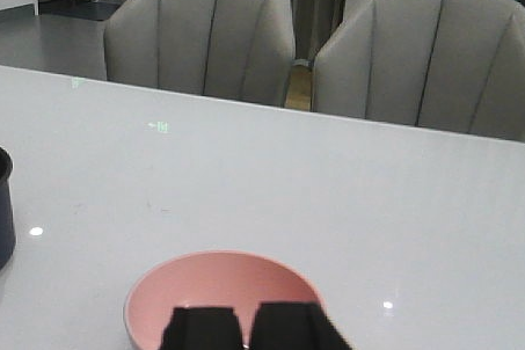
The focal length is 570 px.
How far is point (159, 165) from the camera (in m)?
0.722
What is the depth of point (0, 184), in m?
0.466
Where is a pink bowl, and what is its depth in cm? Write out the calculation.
Location: (232, 279)
Edge pixels: (124, 319), (305, 279)
Size in pixels = √((305 − 124)² + (319 − 279)²) = 185 px
Actual size ≈ 13.2 cm
Depth = focal length × actual size / size in pixels = 570 × 13.2 / 185 = 40.7 cm
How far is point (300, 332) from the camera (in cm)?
10.0
